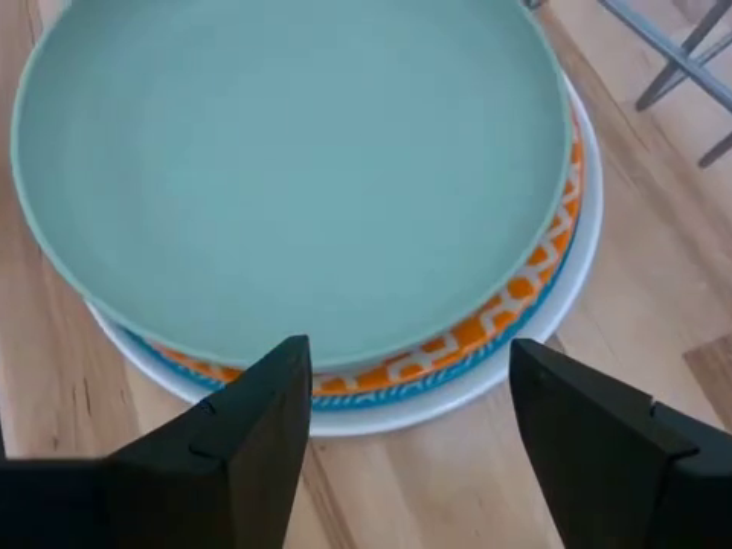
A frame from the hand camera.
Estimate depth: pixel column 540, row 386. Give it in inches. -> 3.5 in
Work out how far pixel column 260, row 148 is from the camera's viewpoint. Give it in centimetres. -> 20.7 cm
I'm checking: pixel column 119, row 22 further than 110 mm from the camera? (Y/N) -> Y
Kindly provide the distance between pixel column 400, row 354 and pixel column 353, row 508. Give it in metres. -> 0.073 m
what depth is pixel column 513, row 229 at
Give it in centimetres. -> 17.4 cm
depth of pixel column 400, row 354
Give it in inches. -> 6.1 in
